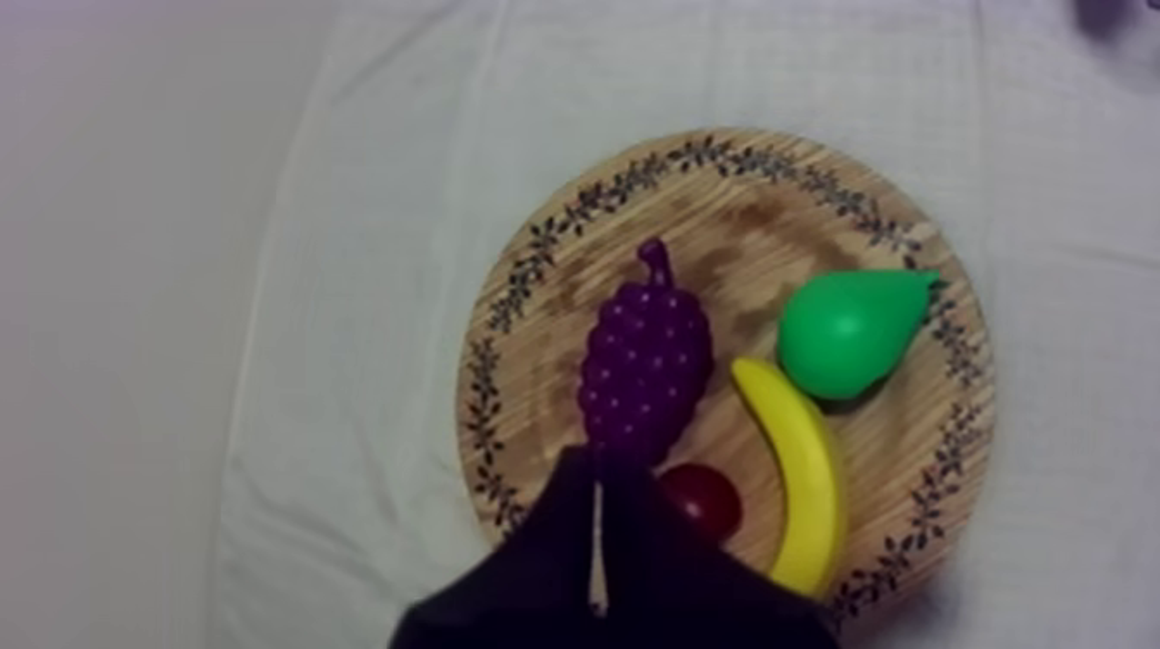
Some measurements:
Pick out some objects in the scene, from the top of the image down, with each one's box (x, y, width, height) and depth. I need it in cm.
- white tablecloth: [214, 0, 946, 649]; 50.6 cm
- round wooden plate: [456, 129, 538, 504]; 39.0 cm
- purple toy grapes: [577, 238, 136, 226]; 34.9 cm
- green toy pear: [779, 269, 160, 131]; 30.6 cm
- yellow toy banana: [732, 357, 116, 242]; 32.4 cm
- red toy fruit: [659, 464, 83, 80]; 33.4 cm

